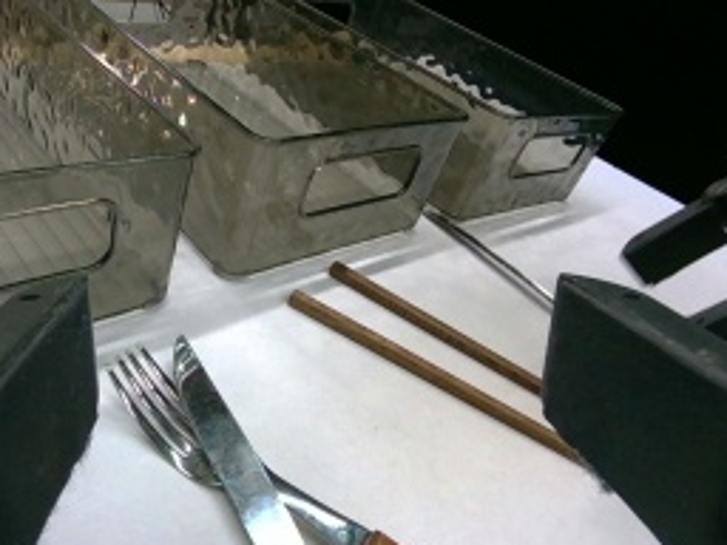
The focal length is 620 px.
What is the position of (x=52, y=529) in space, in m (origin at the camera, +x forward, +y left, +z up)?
(0.172, 0.092, -0.077)

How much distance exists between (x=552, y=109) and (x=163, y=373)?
39.4cm

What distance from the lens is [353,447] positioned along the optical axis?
0.784 feet

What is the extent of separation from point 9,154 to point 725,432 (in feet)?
1.132

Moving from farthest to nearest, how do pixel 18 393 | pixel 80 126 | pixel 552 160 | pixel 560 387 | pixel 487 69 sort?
pixel 487 69 > pixel 552 160 > pixel 80 126 > pixel 560 387 > pixel 18 393

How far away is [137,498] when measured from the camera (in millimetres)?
190

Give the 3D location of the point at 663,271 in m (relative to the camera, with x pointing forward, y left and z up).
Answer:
(0.298, -0.133, 0.001)

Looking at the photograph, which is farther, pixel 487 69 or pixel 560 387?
pixel 487 69

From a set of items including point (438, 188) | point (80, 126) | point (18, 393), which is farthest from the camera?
point (438, 188)

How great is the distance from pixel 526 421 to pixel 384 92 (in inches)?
8.60

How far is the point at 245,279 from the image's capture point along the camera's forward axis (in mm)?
298

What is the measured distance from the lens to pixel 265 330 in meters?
0.274

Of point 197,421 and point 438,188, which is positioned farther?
point 438,188

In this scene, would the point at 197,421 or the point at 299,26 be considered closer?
the point at 197,421

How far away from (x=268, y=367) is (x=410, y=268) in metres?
0.127

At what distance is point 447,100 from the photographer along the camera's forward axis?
0.360 m

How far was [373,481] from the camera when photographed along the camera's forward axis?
9.03 inches

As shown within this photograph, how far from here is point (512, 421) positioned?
0.915 ft

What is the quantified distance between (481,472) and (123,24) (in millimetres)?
402

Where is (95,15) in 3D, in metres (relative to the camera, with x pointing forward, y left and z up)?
(0.317, 0.146, 0.141)

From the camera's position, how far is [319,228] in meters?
0.317

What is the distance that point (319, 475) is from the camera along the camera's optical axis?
223 mm

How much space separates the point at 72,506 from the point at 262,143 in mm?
152
